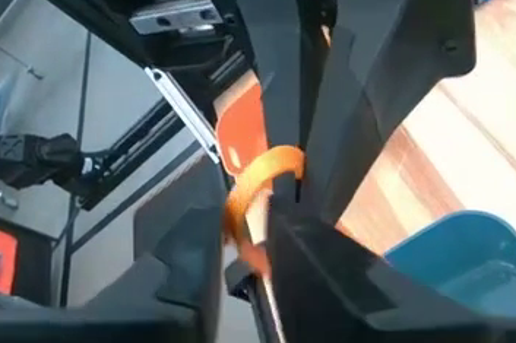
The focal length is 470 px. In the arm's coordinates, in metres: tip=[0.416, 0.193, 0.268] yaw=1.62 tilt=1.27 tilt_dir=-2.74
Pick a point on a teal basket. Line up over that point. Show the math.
Teal basket: pixel (467, 257)
Going straight down, the gripper lands: right of the image
Offset right in the image: about -0.034 m
Offset up in the image: about 0.088 m
Image right, in the arm's axes = (cos(yaw), sin(yaw)) = (cos(1.62), sin(1.62)) = (-0.049, 0.999)
Image up, in the arm's axes = (-sin(yaw), cos(yaw)) = (-0.999, -0.049)
Move = offset right * image right + offset up * image up = -0.034 * (-0.049, 0.999) + 0.088 * (-0.999, -0.049) = (-0.086, -0.038) m
New position = tip + move = (0.416, 0.193) + (-0.086, -0.038) = (0.330, 0.155) m
Distance to move = sqrt((-0.086)^2 + (-0.038)^2) = 0.094 m
Lined up to begin with (within 0.02 m)? 0.094 >= 0.02, so no
